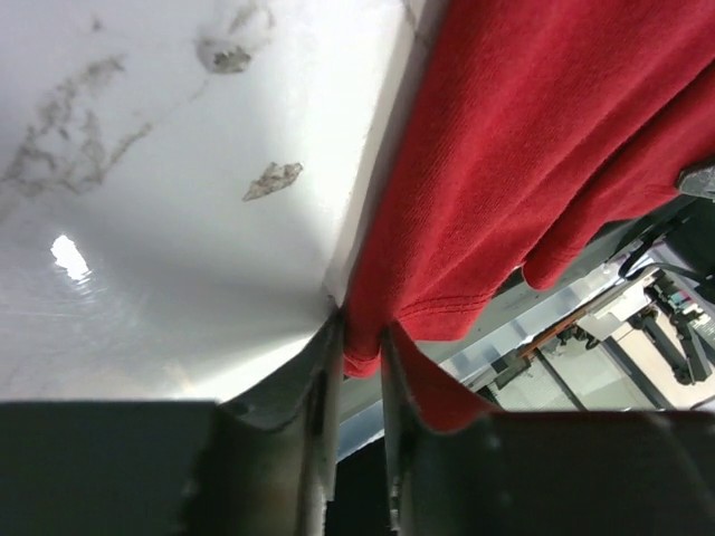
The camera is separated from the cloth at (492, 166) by 111 mm.
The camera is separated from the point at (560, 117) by 103 mm.
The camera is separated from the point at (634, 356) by 4076 mm.
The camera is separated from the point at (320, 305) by 135 mm.
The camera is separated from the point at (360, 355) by 151 mm.
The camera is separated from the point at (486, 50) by 69 mm.
